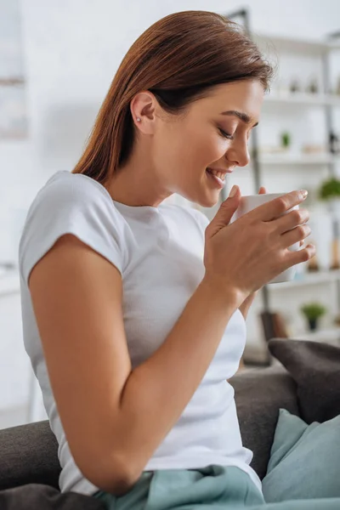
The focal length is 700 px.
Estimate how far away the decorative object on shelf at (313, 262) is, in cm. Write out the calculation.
Endpoints: (315, 254), (315, 272)
True size ~ 11.4 cm
Apparent size = 272 - 254 = 18 px
Depth = focal length * true size / apparent size = 700 * 11.4 / 18 = 443.3 cm
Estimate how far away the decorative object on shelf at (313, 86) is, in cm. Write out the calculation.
Endpoints: (312, 77), (312, 93)
True size ~ 11.2 cm
Apparent size = 93 - 77 = 16 px
Depth = focal length * true size / apparent size = 700 * 11.2 / 16 = 490.0 cm
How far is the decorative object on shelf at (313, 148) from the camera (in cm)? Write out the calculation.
Endpoints: (302, 148), (325, 148)
True size ~ 15.7 cm
Apparent size = 325 - 302 = 23 px
Depth = focal length * true size / apparent size = 700 * 15.7 / 23 = 477.8 cm
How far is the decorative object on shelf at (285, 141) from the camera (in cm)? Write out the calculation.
Endpoints: (285, 131), (285, 149)
True size ~ 11.3 cm
Apparent size = 149 - 131 = 18 px
Depth = focal length * true size / apparent size = 700 * 11.3 / 18 = 439.4 cm
